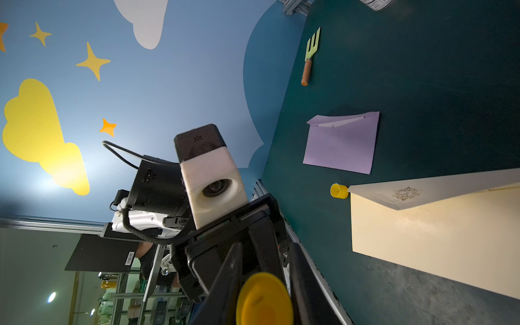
> Which way, right or left, would the yellow cap seen at (264,306) travel in the picture if someone kicked it straight away from the cream envelope seen at (441,226)?
Left.
> Horizontally speaking, is the cream envelope seen at (441,226) between the yellow cap seen at (264,306) and the left edge of the image?
No.
> If a spotlight crossed the photo starting at the left edge, would it light the purple envelope seen at (342,137) after or before lighting the centre?
After.
> If a vertical line through the gripper splits the frame and I delete the piece holding the purple envelope seen at (342,137), is it the right or left piece that gets deleted?
Right.
